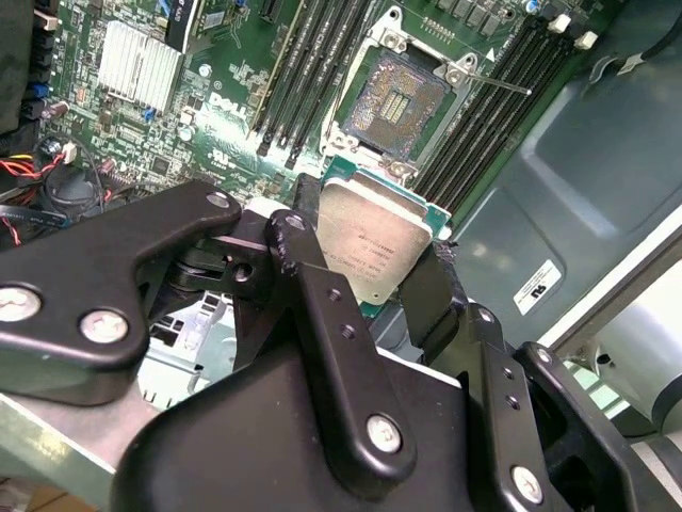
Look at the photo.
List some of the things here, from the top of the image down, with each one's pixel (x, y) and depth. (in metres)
black RAM slot: [344, 15]; 0.253 m
black RAM slot: [526, 31]; 0.255 m
black RAM slot: [354, 32]; 0.257 m
black RAM slot: [536, 63]; 0.264 m
silver heatsink: [135, 66]; 0.264 m
green computer motherboard: [242, 97]; 0.281 m
metal CPU socket: [398, 98]; 0.278 m
black RAM slot: [477, 118]; 0.285 m
black RAM slot: [466, 181]; 0.310 m
metal CPU socket: [372, 232]; 0.150 m

